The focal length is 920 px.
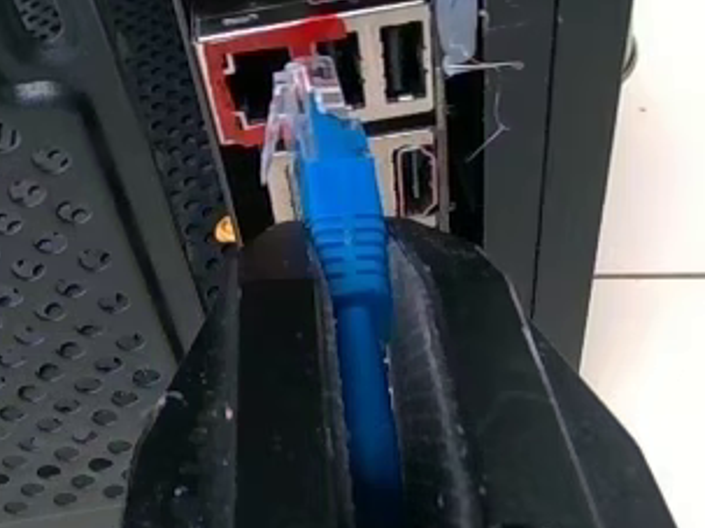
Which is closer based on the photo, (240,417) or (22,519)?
(240,417)

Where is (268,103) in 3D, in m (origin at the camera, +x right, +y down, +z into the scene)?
(-0.012, -0.022, 0.126)

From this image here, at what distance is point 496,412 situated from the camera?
67 millimetres

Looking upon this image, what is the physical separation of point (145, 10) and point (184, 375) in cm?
6.2

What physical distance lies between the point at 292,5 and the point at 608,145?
0.168ft

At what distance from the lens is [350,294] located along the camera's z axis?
0.277 feet

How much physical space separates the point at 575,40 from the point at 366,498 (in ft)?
0.241

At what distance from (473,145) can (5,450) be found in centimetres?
10.3

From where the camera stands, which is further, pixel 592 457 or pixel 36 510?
pixel 36 510

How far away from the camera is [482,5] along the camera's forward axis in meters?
0.118

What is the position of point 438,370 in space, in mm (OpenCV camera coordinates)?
(6, 8, 70)

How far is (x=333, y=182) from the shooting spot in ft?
0.312

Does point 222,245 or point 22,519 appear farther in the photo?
point 22,519

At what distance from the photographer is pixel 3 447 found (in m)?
0.168

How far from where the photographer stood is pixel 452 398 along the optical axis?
0.223 ft

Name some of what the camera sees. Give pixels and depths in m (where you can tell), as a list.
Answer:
- red-rimmed port (252, 91): 0.125 m
- blue ethernet cable (347, 310)

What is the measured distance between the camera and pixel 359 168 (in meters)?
0.097

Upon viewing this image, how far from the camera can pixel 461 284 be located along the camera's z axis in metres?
0.076
